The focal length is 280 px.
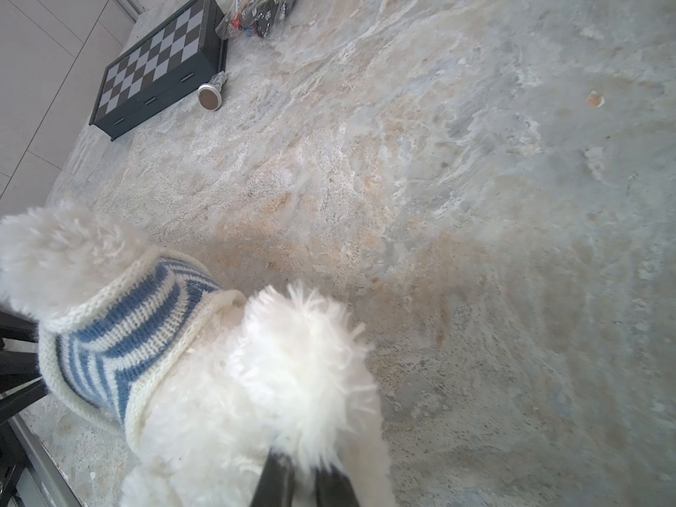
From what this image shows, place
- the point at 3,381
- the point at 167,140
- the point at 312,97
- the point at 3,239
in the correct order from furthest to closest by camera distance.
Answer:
the point at 167,140 > the point at 312,97 > the point at 3,381 > the point at 3,239

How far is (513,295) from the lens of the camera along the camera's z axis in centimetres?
18.2

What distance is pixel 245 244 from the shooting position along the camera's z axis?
0.877ft

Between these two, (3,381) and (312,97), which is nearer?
(3,381)

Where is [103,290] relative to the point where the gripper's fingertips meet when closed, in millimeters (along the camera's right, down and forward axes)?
(-85, -42, 18)

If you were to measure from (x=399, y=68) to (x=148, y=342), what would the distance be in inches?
11.11

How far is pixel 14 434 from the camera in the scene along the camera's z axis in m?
0.286

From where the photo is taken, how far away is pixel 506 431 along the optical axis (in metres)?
0.159

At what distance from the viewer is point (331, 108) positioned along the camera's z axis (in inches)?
11.37

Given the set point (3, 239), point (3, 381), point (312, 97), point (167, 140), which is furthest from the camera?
point (167, 140)

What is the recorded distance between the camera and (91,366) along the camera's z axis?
0.380 ft

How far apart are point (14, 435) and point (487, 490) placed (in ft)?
1.654

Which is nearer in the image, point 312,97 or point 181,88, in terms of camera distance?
point 312,97

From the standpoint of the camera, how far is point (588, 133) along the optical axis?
202mm

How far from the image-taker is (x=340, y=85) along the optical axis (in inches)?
11.59

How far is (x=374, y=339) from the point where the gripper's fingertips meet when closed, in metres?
0.114

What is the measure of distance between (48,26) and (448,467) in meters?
0.902

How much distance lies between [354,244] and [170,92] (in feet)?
1.216

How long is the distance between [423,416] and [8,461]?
464 mm

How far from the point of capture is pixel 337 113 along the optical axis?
0.283 metres

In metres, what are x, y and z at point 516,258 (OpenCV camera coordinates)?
(0.105, 0.004, 0.188)

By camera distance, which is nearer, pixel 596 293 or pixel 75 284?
pixel 75 284

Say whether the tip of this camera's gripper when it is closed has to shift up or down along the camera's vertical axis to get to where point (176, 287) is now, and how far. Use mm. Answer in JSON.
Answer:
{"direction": "up", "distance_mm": 41}

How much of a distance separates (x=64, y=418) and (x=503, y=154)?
0.485 meters

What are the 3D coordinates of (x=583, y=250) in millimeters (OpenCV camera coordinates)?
(133, 0, 180)

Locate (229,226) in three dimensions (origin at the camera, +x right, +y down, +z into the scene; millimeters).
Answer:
(-114, -25, 283)

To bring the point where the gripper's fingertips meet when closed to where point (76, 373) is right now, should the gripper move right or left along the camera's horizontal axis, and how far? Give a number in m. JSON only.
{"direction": "left", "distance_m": 0.115}
